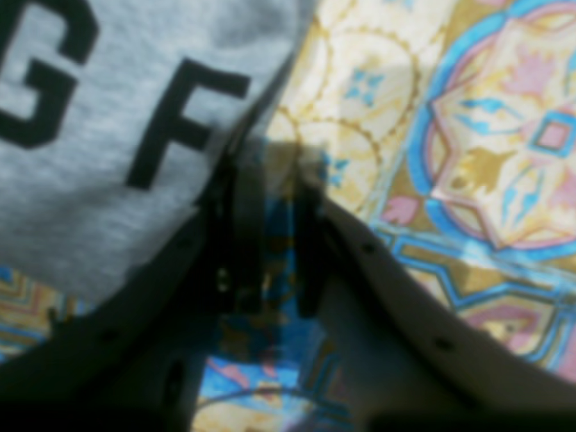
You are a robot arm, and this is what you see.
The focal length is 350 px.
Which is further into the scene, the spot at (317, 175) or the spot at (150, 282)?
Answer: the spot at (317, 175)
How far back from the lens is the spot at (225, 32)? (Unit: metres) Roughly is fine.
Answer: 0.10 metres
What distance is the spot at (113, 68) from the camera at? (Unit: metres) Roughly is fine.
Answer: 0.11 metres
Give me the range from the camera to the spot at (14, 150). (Unit: metres) Roughly is fine.
Answer: 0.11 metres
how far is the spot at (317, 175) from the spot at (113, 68) in real life
(Unit: metres) Roughly is fine.
Answer: 0.07 metres
From this vantage point, how far off is the spot at (46, 77)? (Unit: metres) Roughly is fine.
Answer: 0.11 metres
Now find how far the spot at (225, 32) is from the spot at (117, 229). (Unit: metres) Roughly is fine.
Answer: 0.07 metres
Estimate how far the spot at (46, 77) lies from the spot at (150, 282) in the physical scene. (Unit: metres) Roughly is fine.
Answer: 0.08 metres
